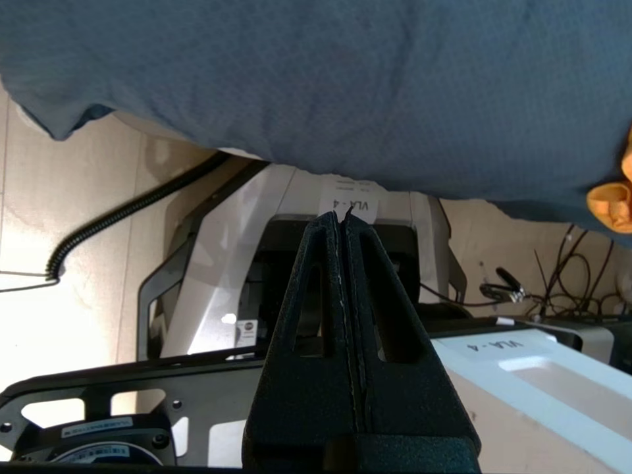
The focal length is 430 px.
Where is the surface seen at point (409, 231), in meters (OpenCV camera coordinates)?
(0.164, -0.010, 0.764)

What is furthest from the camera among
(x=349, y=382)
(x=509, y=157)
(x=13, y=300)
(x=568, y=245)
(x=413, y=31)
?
(x=568, y=245)

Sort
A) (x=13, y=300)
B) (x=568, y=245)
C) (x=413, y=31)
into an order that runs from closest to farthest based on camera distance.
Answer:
(x=413, y=31) < (x=13, y=300) < (x=568, y=245)

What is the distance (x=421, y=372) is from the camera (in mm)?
86

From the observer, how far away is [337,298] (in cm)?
10.0

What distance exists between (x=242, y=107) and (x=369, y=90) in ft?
0.310

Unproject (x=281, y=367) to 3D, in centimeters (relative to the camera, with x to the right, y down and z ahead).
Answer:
(-0.7, 2.6, 8.3)

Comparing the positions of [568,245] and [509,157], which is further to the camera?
[568,245]

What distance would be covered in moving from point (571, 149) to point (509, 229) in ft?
2.915

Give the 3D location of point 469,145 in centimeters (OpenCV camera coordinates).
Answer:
(13.1, -7.8, 37.0)

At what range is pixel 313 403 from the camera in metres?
0.077

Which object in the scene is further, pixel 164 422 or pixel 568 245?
pixel 568 245

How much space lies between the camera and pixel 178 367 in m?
0.310

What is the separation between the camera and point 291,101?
0.315m

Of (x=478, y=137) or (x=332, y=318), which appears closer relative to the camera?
(x=332, y=318)

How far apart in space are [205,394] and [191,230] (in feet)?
1.197

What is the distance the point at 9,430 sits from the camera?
26.5cm

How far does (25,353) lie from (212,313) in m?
0.458

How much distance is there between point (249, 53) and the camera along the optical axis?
0.895ft

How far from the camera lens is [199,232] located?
24.75 inches

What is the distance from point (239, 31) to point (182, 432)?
11.09 inches

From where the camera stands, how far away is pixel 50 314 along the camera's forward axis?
0.809 meters

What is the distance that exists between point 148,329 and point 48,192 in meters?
0.350
